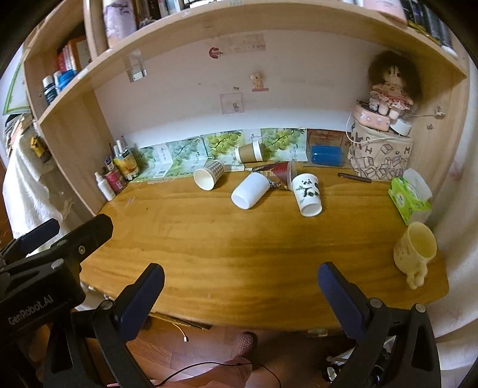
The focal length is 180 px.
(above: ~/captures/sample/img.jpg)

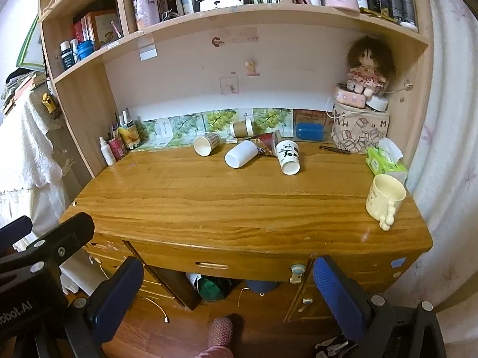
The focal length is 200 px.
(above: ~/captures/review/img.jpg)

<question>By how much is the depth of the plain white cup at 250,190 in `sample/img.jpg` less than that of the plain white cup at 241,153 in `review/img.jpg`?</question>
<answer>5.6 inches.</answer>
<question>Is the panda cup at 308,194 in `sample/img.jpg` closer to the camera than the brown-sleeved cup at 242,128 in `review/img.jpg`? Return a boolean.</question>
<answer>True</answer>
